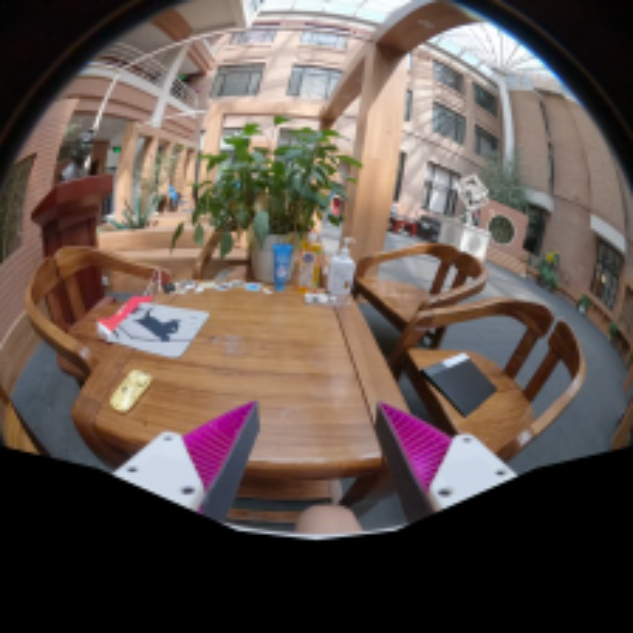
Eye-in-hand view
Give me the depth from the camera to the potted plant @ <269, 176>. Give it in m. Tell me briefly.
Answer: Roughly 1.057 m.
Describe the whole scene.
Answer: A gripper with magenta-lined jaws reaches toward a wooden table surrounded by wooden chairs in a large indoor atrium. The table holds a grey mat with a dark animal design, a yellow object, several bottles and other small items, and a dark flat item lies on a chair to the right. Behind the table are a leafy green plant, a wooden post and tall brick walls with windows under a glass roof.
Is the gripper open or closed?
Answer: The gripper is open, with a wide gap between its two jaws.
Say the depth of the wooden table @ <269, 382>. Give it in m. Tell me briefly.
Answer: Estimated at 0.459 m.
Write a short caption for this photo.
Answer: Wooden table and chairs in a bright atrium
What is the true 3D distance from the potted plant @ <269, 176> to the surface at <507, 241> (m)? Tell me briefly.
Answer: About 8.048 m.
